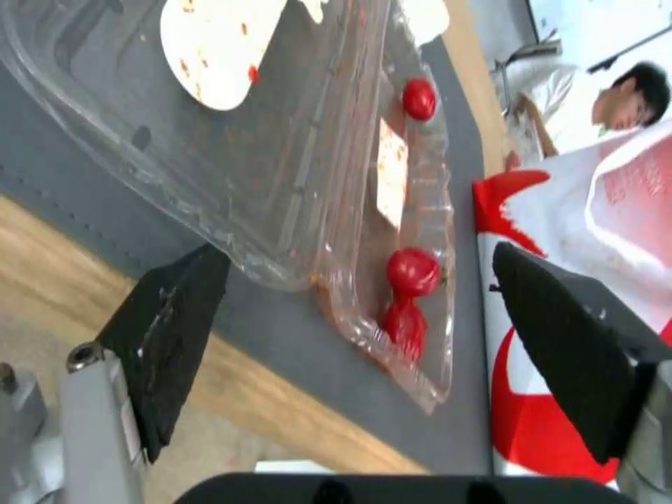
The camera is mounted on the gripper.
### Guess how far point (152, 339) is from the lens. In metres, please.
0.077 m.

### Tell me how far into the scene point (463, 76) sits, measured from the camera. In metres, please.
0.509 m.

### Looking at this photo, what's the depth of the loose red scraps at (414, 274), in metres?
0.189 m.

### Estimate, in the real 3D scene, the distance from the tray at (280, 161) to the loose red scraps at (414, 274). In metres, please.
0.086 m.

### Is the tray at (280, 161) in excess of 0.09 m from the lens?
Yes.

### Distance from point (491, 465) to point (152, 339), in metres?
0.308 m.

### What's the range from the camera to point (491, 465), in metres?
0.296 m.

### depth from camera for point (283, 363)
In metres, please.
0.138 m.

